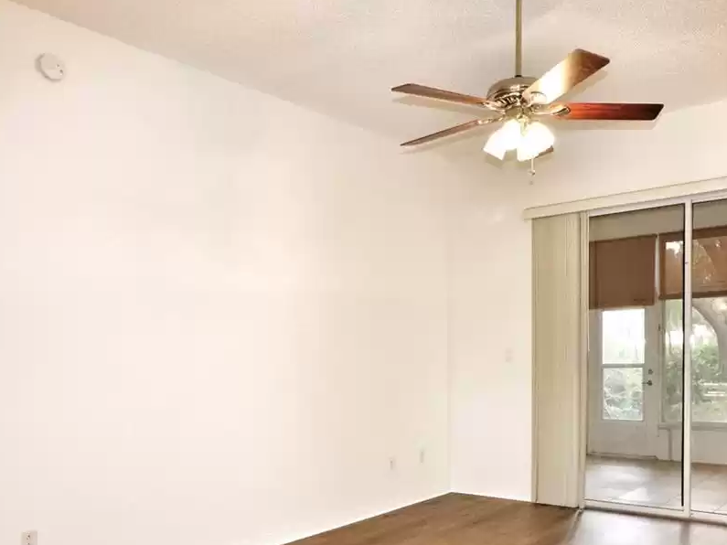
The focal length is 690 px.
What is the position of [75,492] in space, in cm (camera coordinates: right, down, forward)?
(-149, 115, 357)

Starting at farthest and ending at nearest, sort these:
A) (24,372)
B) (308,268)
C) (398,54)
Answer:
(308,268) → (398,54) → (24,372)

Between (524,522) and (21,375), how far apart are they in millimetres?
3541

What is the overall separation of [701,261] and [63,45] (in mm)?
4427

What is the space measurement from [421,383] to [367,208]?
157cm

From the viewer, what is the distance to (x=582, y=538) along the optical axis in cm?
453

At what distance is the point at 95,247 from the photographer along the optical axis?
3794 mm

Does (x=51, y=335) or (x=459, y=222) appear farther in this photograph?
(x=459, y=222)

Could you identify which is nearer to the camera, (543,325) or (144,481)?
(144,481)

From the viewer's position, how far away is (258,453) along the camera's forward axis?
14.7ft

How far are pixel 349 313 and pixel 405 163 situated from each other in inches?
58.5

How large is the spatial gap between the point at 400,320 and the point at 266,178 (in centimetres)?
172

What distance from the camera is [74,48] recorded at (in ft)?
12.6

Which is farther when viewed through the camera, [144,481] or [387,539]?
[387,539]

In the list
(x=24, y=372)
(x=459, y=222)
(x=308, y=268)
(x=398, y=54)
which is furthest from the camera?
(x=459, y=222)

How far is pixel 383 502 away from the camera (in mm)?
5409

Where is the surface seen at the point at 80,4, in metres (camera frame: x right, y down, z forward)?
(-1.38, -1.29, 3.66)

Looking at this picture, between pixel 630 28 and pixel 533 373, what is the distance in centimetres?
288

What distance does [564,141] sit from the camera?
5604mm

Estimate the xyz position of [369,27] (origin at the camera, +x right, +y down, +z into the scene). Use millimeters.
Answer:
(45, -1271, 3857)

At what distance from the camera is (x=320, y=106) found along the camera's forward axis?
200 inches

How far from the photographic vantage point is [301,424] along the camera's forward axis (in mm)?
4806

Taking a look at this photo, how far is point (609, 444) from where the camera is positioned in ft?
18.2
